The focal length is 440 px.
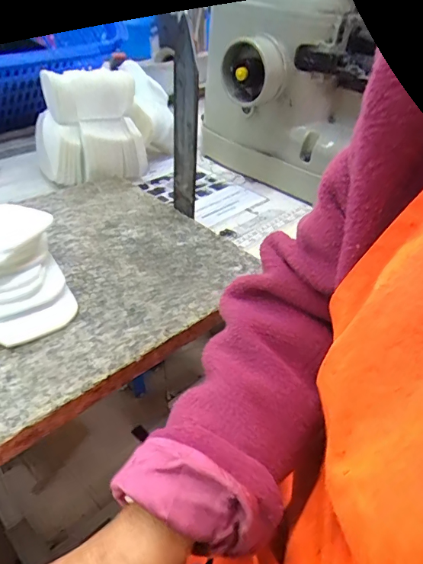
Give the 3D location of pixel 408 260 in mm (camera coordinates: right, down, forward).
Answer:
(88, -10, 195)

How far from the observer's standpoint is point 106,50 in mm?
814

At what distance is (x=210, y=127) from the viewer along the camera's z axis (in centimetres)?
65.0

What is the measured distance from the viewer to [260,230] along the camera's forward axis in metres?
0.59

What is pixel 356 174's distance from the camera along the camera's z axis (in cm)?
21.5

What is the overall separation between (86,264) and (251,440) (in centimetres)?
27.8

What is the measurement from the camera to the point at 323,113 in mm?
628

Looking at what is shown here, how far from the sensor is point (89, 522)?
966 mm

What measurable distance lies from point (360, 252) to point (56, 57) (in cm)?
65.9

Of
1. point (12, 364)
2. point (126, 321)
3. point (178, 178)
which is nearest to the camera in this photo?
point (12, 364)

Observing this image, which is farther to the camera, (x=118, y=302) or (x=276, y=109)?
(x=276, y=109)

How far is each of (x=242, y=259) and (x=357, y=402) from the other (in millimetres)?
276

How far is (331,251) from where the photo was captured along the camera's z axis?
0.26 m

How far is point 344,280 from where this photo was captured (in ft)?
0.80

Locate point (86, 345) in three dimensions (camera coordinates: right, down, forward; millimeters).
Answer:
(-105, 53, 366)

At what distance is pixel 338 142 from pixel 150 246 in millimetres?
325

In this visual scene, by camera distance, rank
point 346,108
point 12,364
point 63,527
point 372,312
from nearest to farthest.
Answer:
point 372,312 → point 12,364 → point 346,108 → point 63,527

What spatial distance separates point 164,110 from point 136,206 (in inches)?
10.66

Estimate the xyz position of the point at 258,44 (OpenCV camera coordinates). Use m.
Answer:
(0.059, -0.295, 0.542)

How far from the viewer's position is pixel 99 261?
18.10 inches

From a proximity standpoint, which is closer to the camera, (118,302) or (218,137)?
(118,302)

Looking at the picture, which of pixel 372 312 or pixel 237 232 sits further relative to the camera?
pixel 237 232
